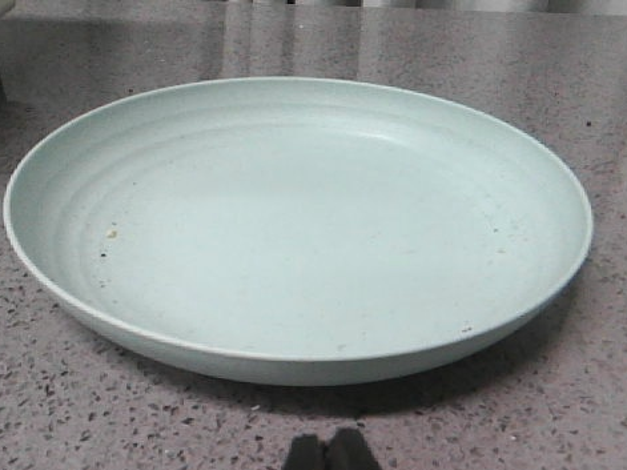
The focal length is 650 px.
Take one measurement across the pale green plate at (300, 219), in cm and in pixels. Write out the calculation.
Physical span ≈ 18.7 cm
Edges: (7, 231), (593, 231)
Apparent span = 593 - 7 = 586 px
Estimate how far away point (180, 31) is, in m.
0.477
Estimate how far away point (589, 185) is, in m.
0.311
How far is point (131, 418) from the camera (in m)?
0.182
